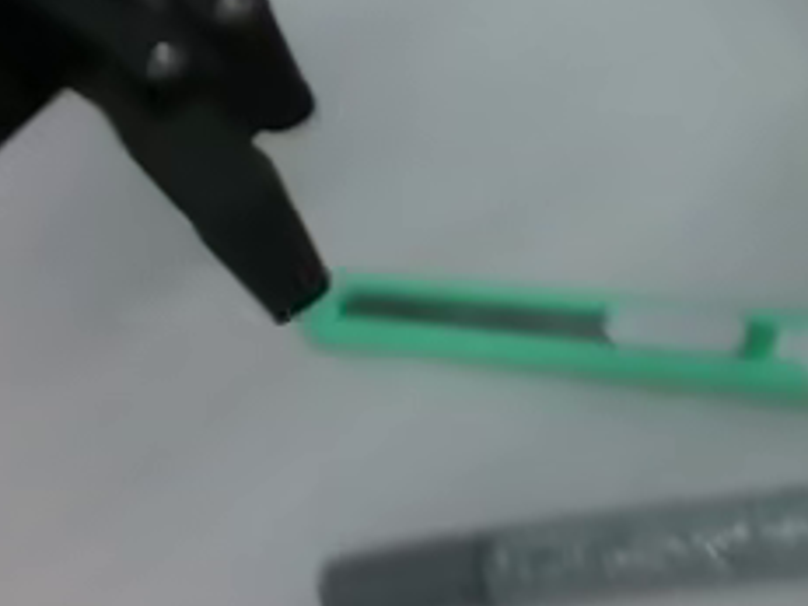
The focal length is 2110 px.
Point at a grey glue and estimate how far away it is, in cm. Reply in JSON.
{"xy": [645, 548], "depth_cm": 36.8}
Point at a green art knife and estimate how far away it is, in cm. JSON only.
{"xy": [596, 341], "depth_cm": 40.1}
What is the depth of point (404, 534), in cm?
39.7
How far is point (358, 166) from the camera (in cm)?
45.7
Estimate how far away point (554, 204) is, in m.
0.433
